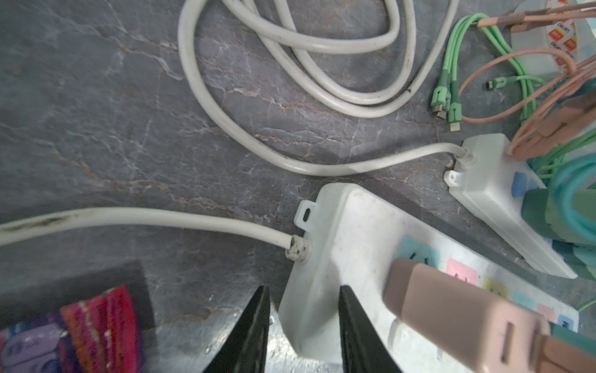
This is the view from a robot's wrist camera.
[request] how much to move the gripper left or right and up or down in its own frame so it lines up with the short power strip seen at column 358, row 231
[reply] Right 2.9 cm, then up 2.1 cm
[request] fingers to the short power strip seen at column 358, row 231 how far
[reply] Around 4.0 cm
